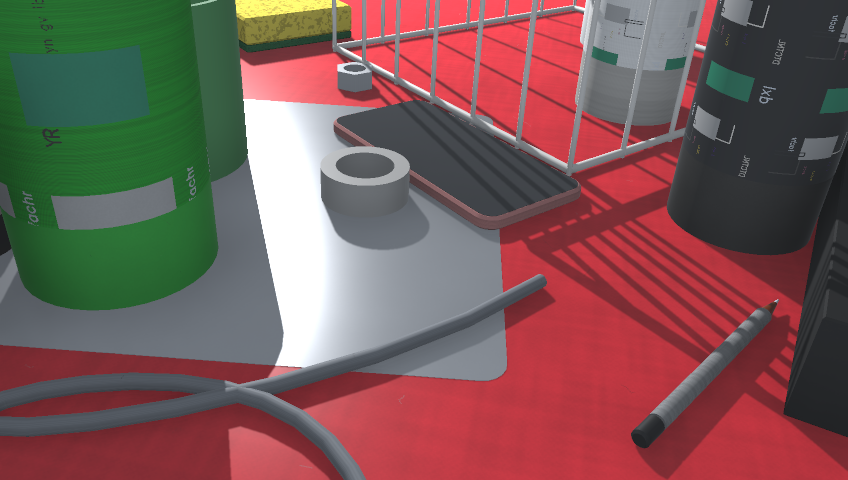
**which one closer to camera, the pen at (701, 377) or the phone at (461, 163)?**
the pen

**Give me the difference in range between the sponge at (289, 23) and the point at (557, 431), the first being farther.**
around 0.355 m

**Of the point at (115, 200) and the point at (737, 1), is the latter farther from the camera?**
yes

